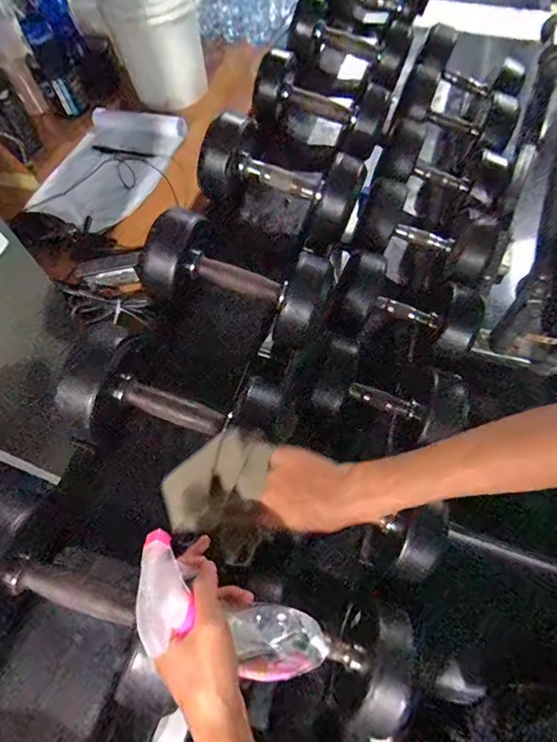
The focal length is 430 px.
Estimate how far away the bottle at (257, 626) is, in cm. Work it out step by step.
Endpoints: (141, 555), (323, 662)
Physical size ~ 17.7 cm
Size in pixels = sqrt((323 - 141)**2 + (662 - 555)**2) = 211 px
Distance = focal length * physical size / size in pixels = 430 * 17.7 / 211 = 36.1 cm
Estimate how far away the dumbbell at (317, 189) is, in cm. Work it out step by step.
Endpoints: (199, 154), (352, 211)
Physical size ~ 25.8 cm
Size in pixels = sqrt((352 - 199)**2 + (211 - 154)**2) = 163 px
Distance = focal length * physical size / size in pixels = 430 * 25.8 / 163 = 68.1 cm
